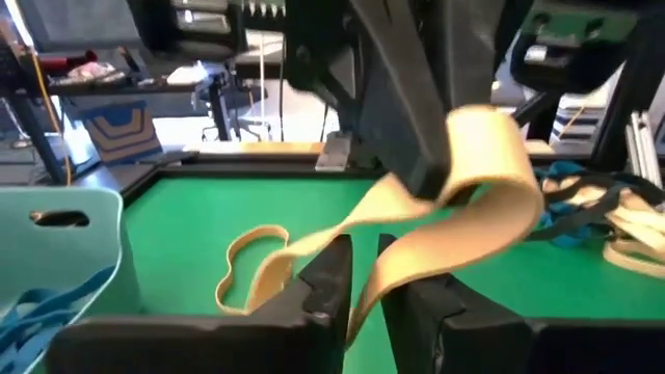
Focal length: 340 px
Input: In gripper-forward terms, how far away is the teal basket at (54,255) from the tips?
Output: Something like 0.187 m.
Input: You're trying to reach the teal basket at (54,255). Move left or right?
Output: Should be left.
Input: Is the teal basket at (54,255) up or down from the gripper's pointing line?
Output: It's down in the gripper's frame.
